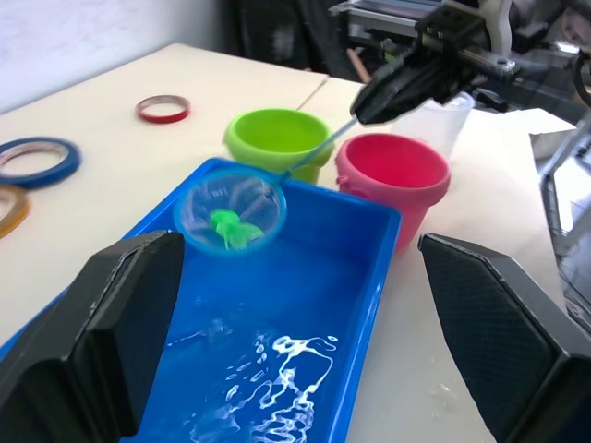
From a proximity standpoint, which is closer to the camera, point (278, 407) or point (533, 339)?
point (533, 339)

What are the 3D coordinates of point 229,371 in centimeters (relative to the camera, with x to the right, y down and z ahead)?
(-4.5, 10.7, 26.0)

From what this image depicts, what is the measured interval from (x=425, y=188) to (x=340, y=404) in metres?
0.201

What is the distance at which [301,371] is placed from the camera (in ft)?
0.862

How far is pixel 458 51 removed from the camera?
237 mm

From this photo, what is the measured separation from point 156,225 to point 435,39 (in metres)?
0.236

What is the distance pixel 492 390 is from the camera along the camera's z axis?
0.068 m

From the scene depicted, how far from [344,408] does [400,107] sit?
200mm

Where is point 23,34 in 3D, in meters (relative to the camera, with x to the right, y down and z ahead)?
(-0.461, -0.323, 0.618)

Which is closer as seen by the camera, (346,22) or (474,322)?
(474,322)

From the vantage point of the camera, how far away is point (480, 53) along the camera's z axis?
0.235 m

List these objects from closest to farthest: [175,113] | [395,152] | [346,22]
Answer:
[395,152] < [175,113] < [346,22]

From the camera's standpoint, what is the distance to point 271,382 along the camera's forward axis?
0.256 m

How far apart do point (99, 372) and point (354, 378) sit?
0.553 feet

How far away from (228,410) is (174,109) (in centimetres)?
53.5

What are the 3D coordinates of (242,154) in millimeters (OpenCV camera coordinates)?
(-48, -65, 344)

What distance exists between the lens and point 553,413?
0.187 ft

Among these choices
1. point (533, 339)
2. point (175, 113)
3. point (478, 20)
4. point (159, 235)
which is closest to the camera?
point (533, 339)

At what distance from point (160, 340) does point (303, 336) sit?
8.58 inches

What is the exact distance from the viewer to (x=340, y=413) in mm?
187

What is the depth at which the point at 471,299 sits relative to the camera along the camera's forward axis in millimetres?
74

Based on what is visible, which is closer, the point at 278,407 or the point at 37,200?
the point at 278,407

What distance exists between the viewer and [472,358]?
2.92 inches
